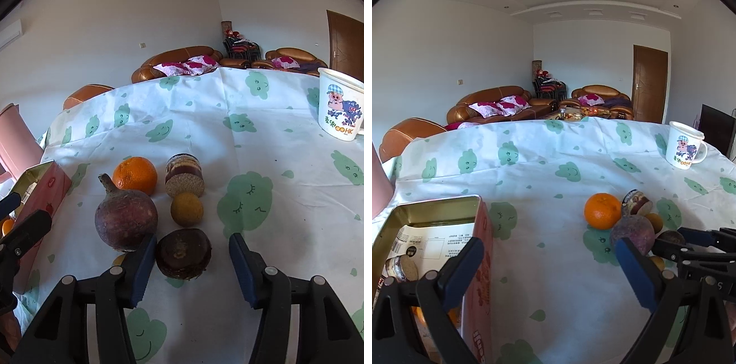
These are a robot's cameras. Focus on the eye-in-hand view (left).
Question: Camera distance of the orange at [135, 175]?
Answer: 0.153 meters.

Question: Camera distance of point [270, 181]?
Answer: 0.145 meters.

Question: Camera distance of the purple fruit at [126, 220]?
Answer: 0.110 meters.

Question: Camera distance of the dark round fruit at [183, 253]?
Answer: 0.100 meters.

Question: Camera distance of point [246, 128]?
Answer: 0.218 meters.

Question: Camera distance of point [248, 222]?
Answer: 0.123 meters.

